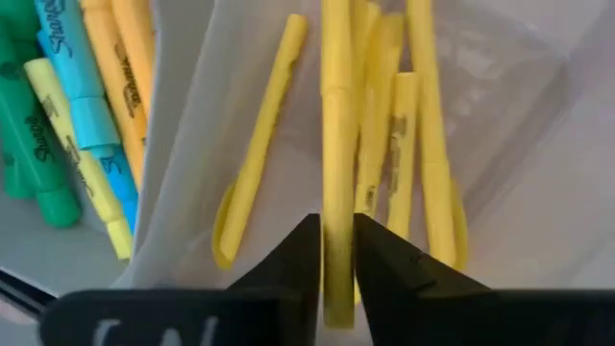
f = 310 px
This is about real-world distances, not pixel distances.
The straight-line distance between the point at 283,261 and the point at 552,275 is 15.5 centimeters.
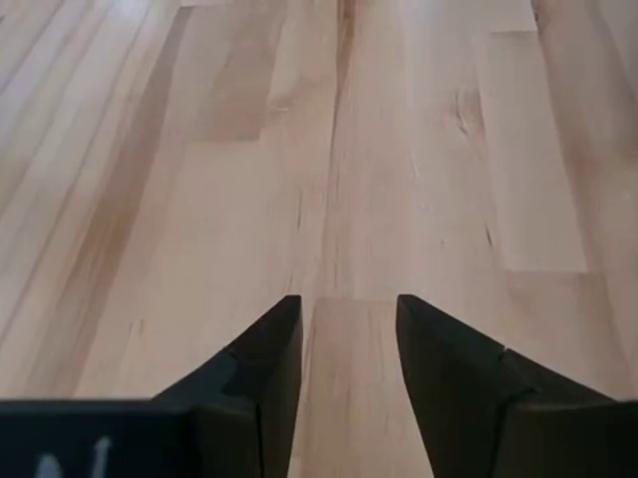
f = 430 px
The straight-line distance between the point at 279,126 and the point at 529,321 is 18.4 centimeters.
